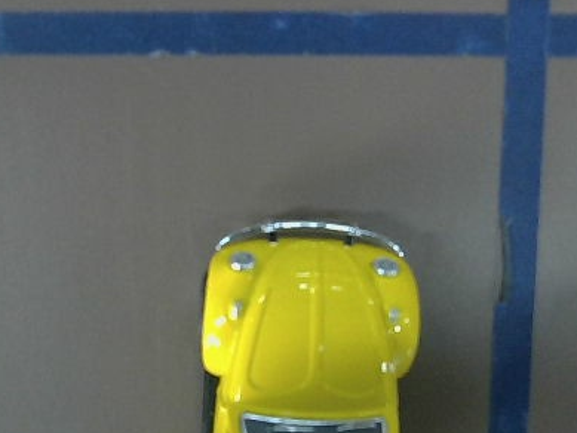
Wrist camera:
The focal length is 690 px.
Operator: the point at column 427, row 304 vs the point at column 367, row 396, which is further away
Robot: The point at column 427, row 304.
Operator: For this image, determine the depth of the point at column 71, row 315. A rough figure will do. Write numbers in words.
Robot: Sixteen centimetres.
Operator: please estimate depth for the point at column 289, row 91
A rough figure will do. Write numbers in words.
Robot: Sixteen centimetres.
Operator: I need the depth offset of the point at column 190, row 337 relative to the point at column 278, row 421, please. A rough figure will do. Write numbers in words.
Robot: Three centimetres.
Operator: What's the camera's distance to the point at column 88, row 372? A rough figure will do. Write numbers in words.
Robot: Sixteen centimetres.
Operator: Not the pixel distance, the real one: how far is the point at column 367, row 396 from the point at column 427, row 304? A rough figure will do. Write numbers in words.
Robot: Four centimetres.
